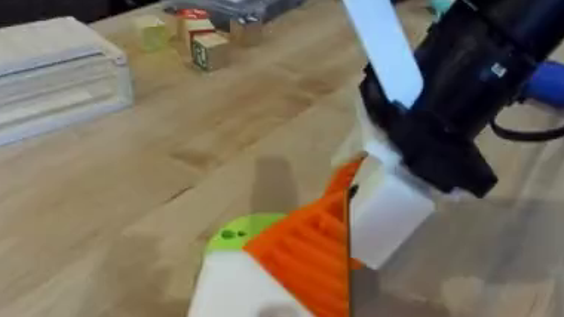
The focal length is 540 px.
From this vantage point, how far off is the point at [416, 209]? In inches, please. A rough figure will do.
11 in.
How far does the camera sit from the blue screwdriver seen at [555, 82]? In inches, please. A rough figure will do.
23 in.
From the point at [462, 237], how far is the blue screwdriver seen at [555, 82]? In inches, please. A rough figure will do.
11 in.
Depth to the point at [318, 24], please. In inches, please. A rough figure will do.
29 in.
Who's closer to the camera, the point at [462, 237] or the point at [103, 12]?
The point at [462, 237].
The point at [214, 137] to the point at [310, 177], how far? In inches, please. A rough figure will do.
4 in.
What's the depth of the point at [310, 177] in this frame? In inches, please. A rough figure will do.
18 in.
